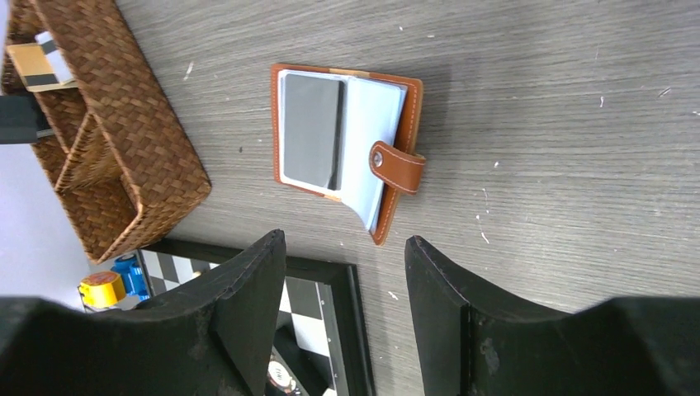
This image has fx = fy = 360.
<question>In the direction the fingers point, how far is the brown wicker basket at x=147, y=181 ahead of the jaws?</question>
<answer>about 14.6 cm</answer>
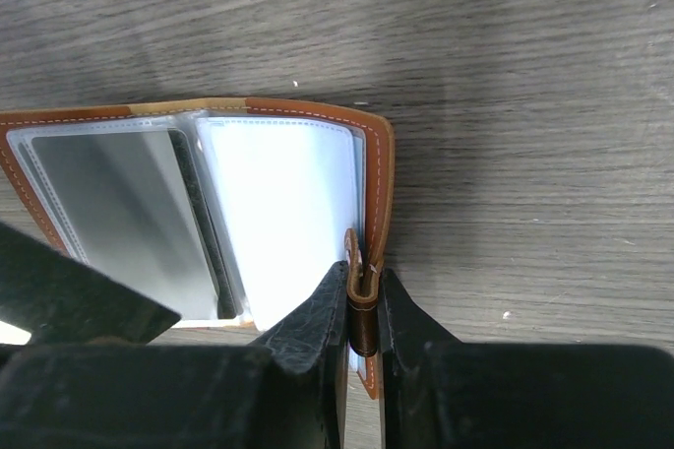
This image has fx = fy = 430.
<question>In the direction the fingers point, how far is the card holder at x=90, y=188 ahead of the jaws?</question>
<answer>about 2.9 cm</answer>
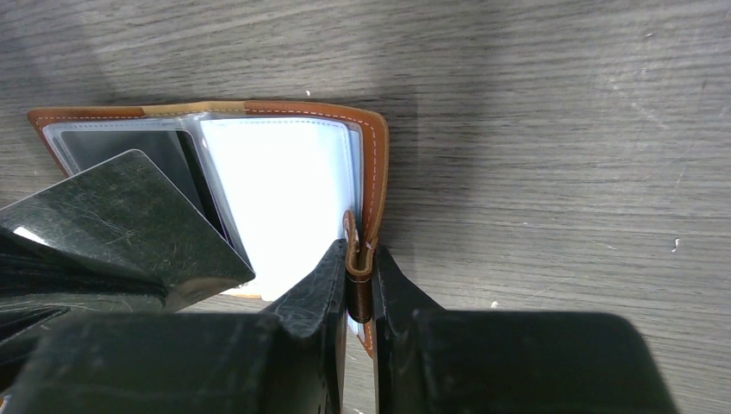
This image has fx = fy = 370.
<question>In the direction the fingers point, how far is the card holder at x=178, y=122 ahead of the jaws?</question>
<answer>about 2.9 cm</answer>
